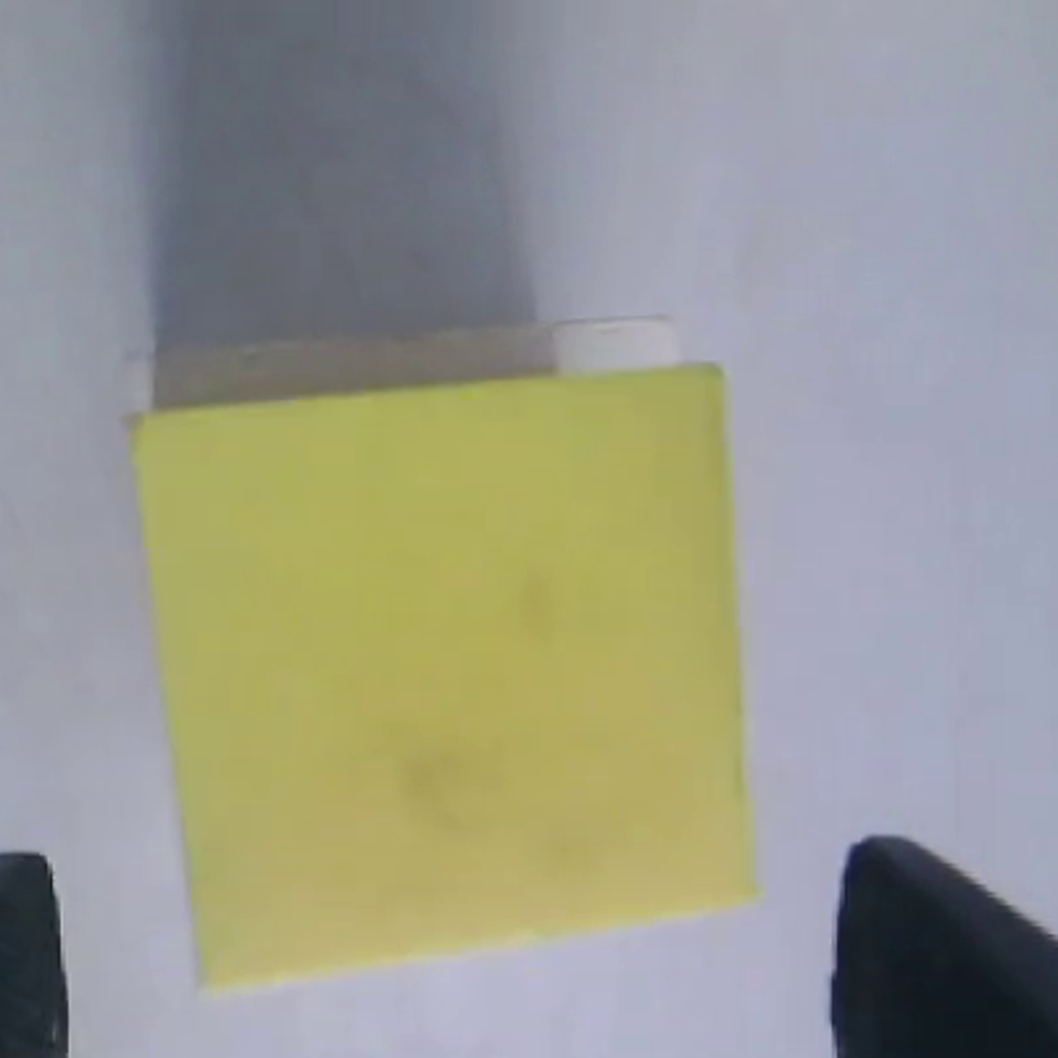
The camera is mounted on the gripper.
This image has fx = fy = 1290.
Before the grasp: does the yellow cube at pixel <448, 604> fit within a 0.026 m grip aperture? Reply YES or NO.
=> NO.
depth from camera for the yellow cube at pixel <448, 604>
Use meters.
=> Its depth is about 0.131 m.
